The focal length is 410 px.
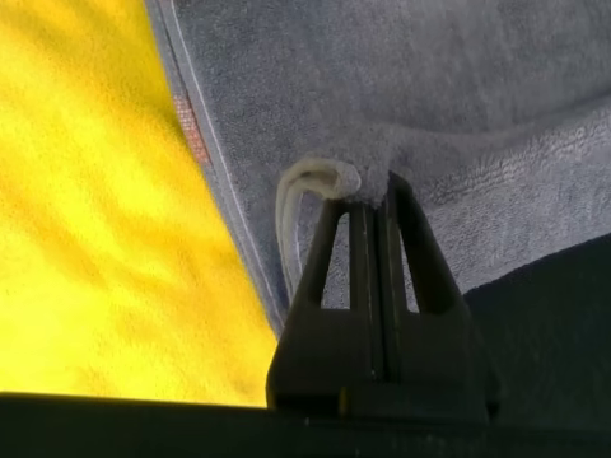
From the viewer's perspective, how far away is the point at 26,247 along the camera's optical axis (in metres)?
0.184

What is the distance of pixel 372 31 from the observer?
20.6 cm

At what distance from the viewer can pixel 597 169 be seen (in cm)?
20.2

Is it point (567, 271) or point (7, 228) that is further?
point (567, 271)

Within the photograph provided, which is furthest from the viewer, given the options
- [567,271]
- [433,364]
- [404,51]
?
[567,271]

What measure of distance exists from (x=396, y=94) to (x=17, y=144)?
0.176 m

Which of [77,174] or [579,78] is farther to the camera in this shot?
[579,78]

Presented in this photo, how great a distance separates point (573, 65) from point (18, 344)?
323 millimetres

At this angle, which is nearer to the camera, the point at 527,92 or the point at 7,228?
the point at 7,228

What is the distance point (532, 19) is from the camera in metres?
0.227

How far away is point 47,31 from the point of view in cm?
17.9

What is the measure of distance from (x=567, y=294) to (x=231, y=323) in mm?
205

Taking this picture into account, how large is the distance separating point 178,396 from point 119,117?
0.435 feet

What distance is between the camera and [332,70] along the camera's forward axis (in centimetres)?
20.3

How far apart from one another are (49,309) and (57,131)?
79 mm

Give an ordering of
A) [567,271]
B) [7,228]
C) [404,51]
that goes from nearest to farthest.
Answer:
[7,228], [404,51], [567,271]

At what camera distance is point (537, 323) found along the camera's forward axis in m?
0.245

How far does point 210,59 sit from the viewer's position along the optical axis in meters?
0.190

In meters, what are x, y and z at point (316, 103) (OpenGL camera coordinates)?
(0.006, 0.061, -0.201)

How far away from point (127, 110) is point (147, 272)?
74 millimetres

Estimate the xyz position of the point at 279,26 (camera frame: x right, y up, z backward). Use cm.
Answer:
(-1.2, 9.8, -19.8)

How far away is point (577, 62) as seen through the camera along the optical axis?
0.764ft

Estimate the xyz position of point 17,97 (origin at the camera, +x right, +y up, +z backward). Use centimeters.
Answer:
(-12.3, 5.6, -17.9)
